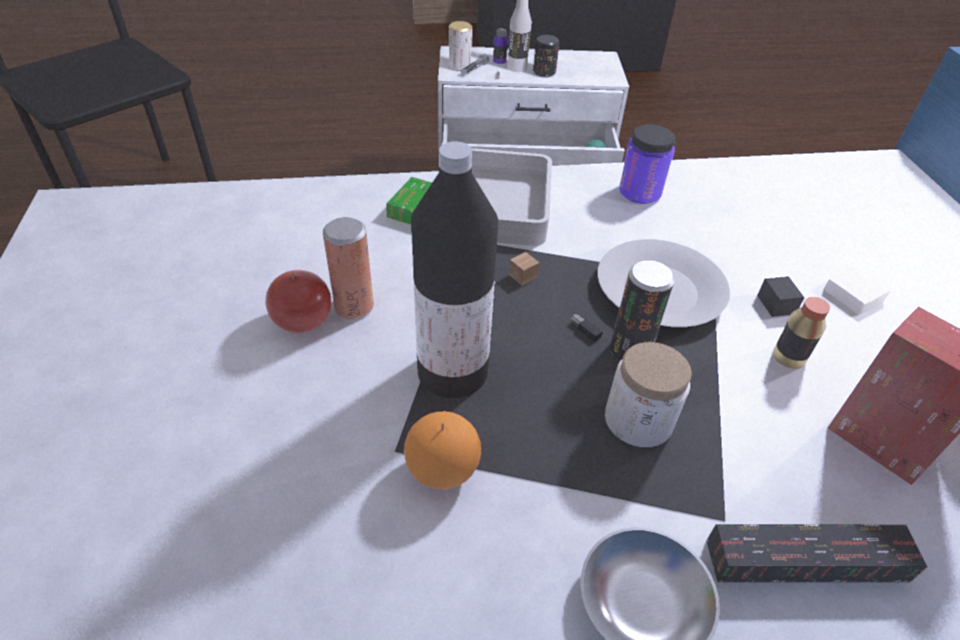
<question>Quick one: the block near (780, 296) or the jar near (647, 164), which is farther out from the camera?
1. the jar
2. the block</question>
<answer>1</answer>
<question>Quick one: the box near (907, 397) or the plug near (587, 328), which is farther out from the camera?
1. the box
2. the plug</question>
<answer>2</answer>
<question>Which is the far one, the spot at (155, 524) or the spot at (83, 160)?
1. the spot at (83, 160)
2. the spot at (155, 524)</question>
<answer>1</answer>
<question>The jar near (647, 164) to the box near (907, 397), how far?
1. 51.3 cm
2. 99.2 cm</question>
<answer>1</answer>
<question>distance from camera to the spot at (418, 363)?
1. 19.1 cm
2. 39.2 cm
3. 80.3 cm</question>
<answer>3</answer>
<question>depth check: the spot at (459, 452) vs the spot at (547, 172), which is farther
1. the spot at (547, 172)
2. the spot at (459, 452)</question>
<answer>1</answer>
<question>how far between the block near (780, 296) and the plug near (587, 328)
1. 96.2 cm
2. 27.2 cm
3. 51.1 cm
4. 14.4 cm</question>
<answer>2</answer>
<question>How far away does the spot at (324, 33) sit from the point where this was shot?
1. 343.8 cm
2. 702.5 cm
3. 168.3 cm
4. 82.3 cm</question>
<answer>1</answer>
